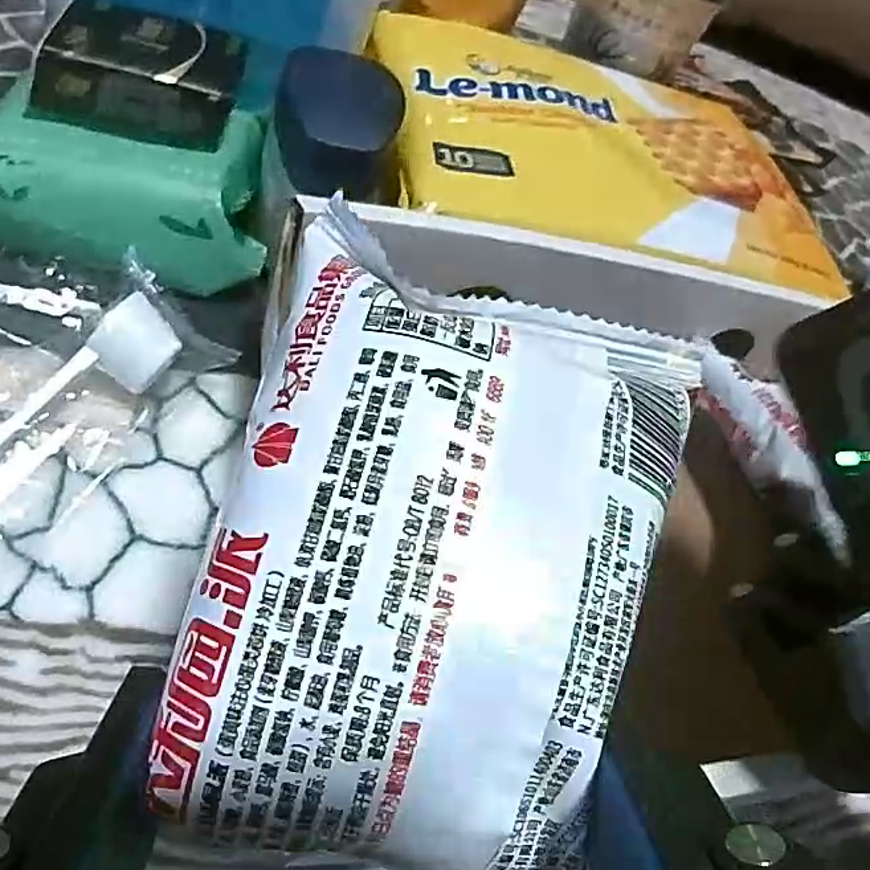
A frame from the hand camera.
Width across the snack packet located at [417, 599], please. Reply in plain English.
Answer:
Looks like 0.054 meters.
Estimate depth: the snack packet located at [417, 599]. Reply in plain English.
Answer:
Roughly 0.095 meters from the viewpoint.
